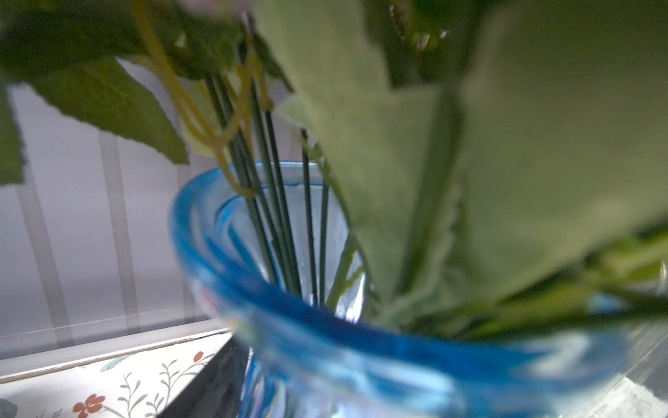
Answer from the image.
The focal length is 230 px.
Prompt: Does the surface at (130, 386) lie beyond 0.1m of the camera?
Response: yes

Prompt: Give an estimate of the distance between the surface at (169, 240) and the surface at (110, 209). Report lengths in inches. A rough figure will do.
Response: The surface at (169, 240) and the surface at (110, 209) sit about 2in from each other.

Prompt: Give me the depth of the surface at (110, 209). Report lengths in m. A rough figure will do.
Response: In this image, the depth of the surface at (110, 209) is roughly 0.22m.

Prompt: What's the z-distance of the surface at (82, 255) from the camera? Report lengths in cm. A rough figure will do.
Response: Looking through the camera, the surface at (82, 255) is about 23cm away.

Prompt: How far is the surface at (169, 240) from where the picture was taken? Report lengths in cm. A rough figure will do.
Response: The surface at (169, 240) sits 26cm from the camera.

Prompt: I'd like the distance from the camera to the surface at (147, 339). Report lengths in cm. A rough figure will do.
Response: Looking through the camera, the surface at (147, 339) is about 26cm away.

